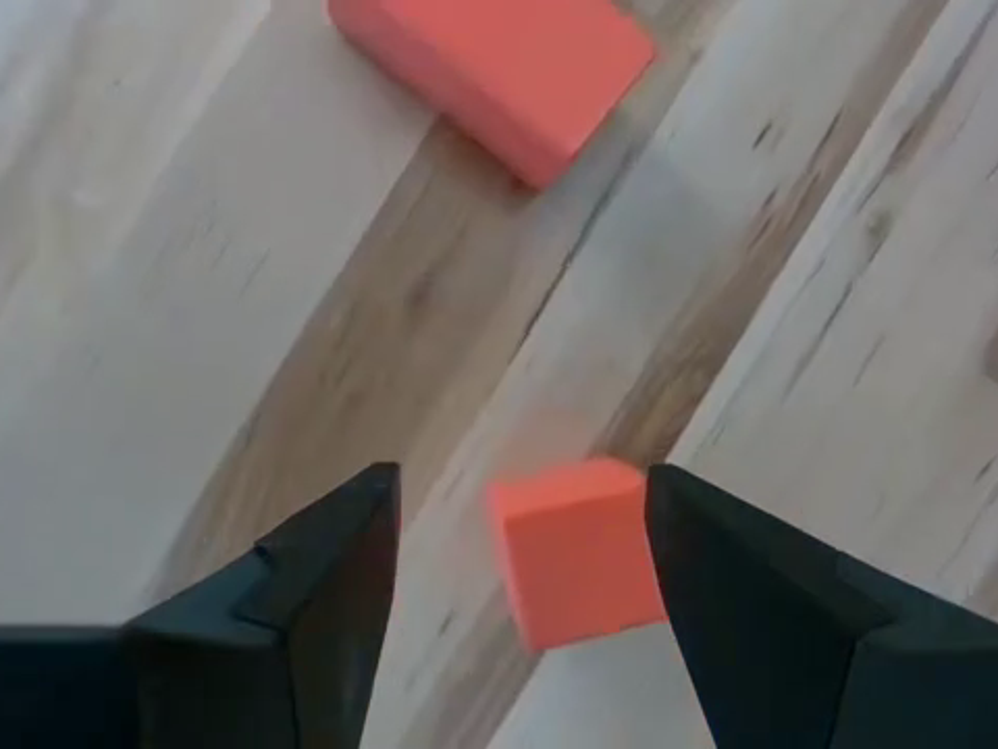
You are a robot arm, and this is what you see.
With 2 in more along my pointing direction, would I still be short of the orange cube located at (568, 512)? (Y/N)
N
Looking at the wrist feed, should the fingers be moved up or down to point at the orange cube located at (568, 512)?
down
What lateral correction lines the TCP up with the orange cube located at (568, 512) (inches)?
right: 0.3
